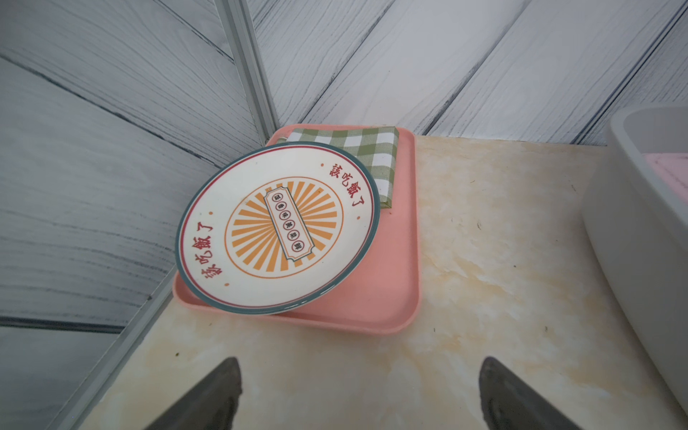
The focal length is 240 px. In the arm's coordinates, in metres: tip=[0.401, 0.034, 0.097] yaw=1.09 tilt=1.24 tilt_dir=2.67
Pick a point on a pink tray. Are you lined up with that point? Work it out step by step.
Pink tray: at (373, 303)
Where the gripper would land if lowered vertically: (354, 409)
Gap right in the picture ≈ 0.018 m
Gap up in the picture ≈ 0.068 m
Picture right, in the arm's axes = (cos(yaw), sin(yaw)) = (cos(1.09), sin(1.09)) = (0.462, 0.887)
Picture up, in the arm's axes = (-sin(yaw), cos(yaw)) = (-0.887, 0.462)
Move = gap right * picture right + gap up * picture up = 0.018 * (0.462, 0.887) + 0.068 * (-0.887, 0.462) = (-0.052, 0.047) m
Target = tip + move = (0.401, 0.034) + (-0.052, 0.047) = (0.349, 0.081) m
Distance to move = sqrt((-0.052)^2 + 0.047^2) = 0.070 m
Lined up (within 0.02 m)? 0.070 >= 0.02, so no
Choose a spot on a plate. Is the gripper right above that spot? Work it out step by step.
Plate: at (278, 226)
Where the gripper would land if lowered vertically: (354, 409)
Gap right in the picture ≈ -0.077 m
Gap up in the picture ≈ 0.144 m
Picture right, in the arm's axes = (cos(yaw), sin(yaw)) = (cos(1.09), sin(1.09)) = (0.462, 0.887)
Picture up, in the arm's axes = (-sin(yaw), cos(yaw)) = (-0.887, 0.462)
Move = gap right * picture right + gap up * picture up = -0.077 * (0.462, 0.887) + 0.144 * (-0.887, 0.462) = (-0.163, -0.002) m
Target = tip + move = (0.401, 0.034) + (-0.163, -0.002) = (0.238, 0.032) m
Distance to move = sqrt((-0.163)^2 + (-0.002)^2) = 0.163 m
Lined up (within 0.02 m)? 0.163 >= 0.02, so no
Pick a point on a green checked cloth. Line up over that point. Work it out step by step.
Green checked cloth: at (369, 144)
Where the gripper would land if lowered vertically: (354, 409)
Gap right in the picture ≈ 0.025 m
Gap up in the picture ≈ 0.280 m
Picture right, in the arm's axes = (cos(yaw), sin(yaw)) = (cos(1.09), sin(1.09)) = (0.462, 0.887)
Picture up, in the arm's axes = (-sin(yaw), cos(yaw)) = (-0.887, 0.462)
Move = gap right * picture right + gap up * picture up = 0.025 * (0.462, 0.887) + 0.280 * (-0.887, 0.462) = (-0.237, 0.152) m
Target = tip + move = (0.401, 0.034) + (-0.237, 0.152) = (0.164, 0.186) m
Distance to move = sqrt((-0.237)^2 + 0.152^2) = 0.282 m
Lined up before moving (within 0.02 m)? 0.282 >= 0.02, so no
